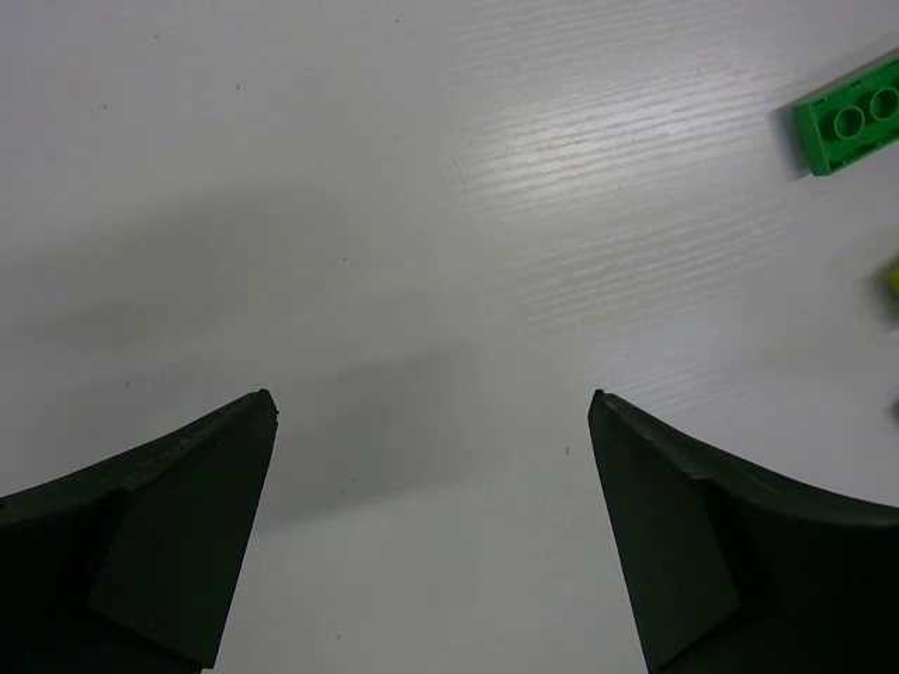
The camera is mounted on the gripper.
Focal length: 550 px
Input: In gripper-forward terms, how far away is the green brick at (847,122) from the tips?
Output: 5.2 in
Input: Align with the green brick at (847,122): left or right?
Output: Right
